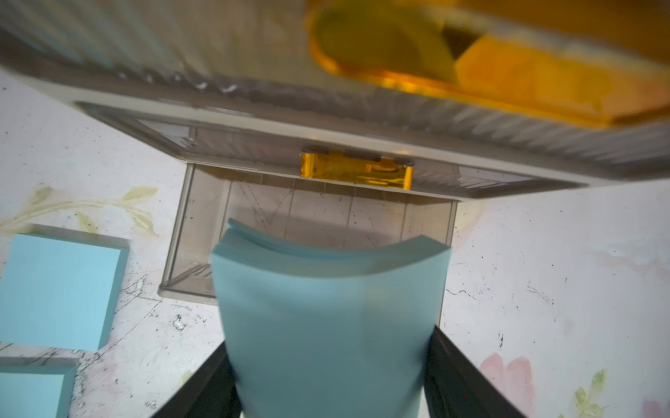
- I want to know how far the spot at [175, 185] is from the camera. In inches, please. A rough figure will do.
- Somewhere near 8 inches.
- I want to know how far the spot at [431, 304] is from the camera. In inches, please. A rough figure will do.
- Somewhere near 3 inches.
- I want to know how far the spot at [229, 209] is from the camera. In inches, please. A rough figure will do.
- Somewhere near 9 inches.
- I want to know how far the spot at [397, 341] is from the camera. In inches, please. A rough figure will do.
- Somewhere near 3 inches.
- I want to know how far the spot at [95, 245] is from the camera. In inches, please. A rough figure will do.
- Somewhere near 8 inches.
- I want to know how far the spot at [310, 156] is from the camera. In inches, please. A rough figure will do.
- Somewhere near 4 inches.
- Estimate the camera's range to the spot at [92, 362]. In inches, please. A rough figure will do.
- I'd estimate 8 inches.
